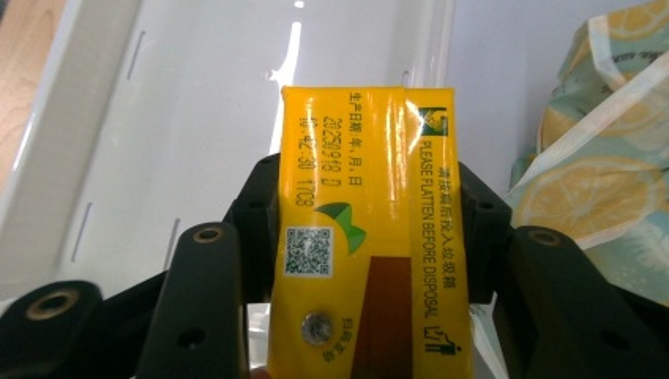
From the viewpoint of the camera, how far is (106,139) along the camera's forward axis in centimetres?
21.0

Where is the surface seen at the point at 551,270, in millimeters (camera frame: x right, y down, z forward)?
(41, 15, 64)

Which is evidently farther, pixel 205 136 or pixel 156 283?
pixel 205 136

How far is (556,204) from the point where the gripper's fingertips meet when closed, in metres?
0.091

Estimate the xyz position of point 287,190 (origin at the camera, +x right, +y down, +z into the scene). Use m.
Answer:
(-0.012, 0.000, 0.085)

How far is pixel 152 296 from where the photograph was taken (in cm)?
7.0

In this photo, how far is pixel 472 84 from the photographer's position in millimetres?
214

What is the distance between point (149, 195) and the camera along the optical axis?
0.203 metres

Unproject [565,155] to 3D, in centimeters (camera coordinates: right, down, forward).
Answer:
(9.6, -1.4, 14.2)

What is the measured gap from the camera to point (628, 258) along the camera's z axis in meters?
0.141

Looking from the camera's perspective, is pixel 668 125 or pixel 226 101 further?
pixel 226 101

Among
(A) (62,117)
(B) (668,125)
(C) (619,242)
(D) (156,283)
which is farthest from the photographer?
(A) (62,117)

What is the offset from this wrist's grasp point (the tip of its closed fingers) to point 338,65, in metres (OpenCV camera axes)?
(-0.002, -0.074, 0.110)

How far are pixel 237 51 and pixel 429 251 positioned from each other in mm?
194

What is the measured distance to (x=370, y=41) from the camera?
8.69 inches

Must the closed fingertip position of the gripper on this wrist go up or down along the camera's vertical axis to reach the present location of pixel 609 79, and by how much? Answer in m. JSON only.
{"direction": "up", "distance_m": 0.039}

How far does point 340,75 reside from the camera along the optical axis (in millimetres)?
216

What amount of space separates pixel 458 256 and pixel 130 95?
0.222 metres

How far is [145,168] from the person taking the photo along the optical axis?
207mm

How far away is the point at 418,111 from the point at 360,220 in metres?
0.033

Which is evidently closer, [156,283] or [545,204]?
[156,283]

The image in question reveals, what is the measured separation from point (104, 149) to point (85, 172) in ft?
0.058

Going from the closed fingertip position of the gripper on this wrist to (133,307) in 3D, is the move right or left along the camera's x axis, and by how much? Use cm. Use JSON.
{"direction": "left", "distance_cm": 4.5}

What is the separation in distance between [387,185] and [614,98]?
11.1cm

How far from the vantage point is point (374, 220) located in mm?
82

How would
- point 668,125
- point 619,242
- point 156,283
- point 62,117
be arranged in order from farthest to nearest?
point 62,117, point 619,242, point 668,125, point 156,283

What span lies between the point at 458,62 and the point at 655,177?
0.412 ft
